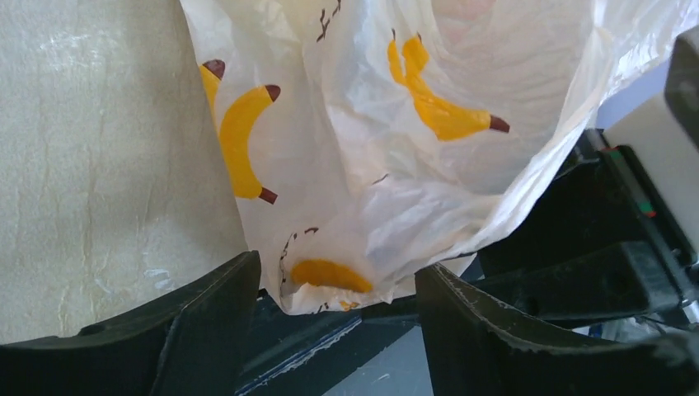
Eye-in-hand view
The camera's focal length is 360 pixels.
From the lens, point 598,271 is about 12.2 centimeters away.
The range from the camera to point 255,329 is 23.2 centimeters.
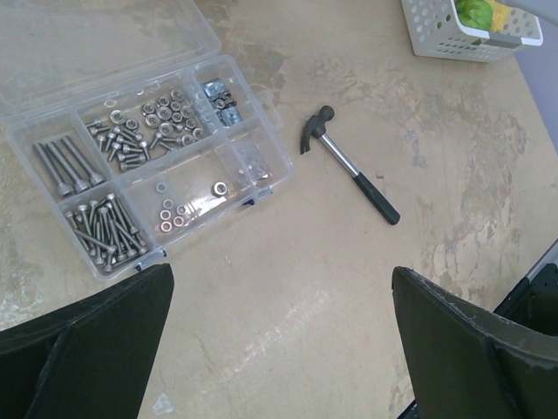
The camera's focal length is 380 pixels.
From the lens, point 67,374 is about 8.3 centimeters away.
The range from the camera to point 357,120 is 47.1 centimeters.
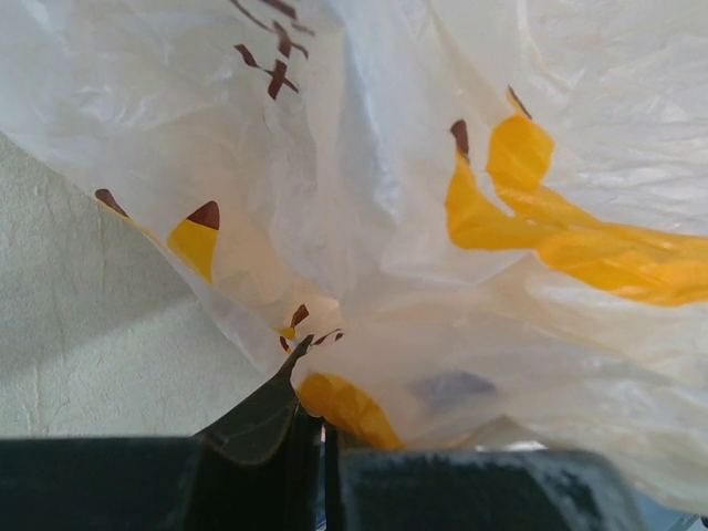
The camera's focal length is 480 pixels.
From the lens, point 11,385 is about 15.1 centimeters away.
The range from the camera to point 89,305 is 15.6 centimeters.
